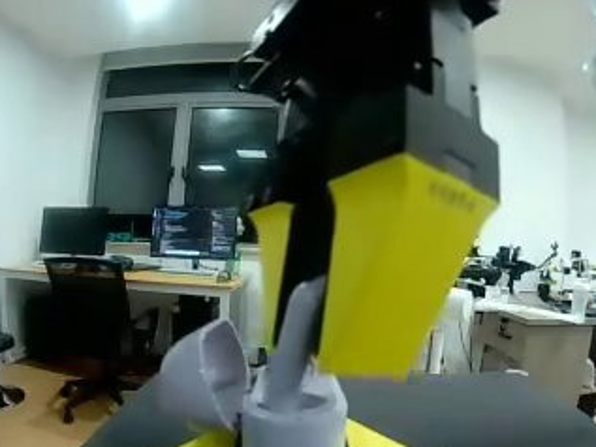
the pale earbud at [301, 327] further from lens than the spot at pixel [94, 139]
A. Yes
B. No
B.
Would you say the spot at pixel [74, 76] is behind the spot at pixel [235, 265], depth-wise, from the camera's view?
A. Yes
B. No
A.
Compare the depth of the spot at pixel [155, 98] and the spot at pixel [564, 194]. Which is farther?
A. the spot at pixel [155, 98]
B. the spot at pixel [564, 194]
A.
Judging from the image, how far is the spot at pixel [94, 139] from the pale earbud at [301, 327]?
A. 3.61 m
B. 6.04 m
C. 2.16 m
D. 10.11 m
A.
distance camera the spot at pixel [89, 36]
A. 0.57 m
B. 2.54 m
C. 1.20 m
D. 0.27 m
B.
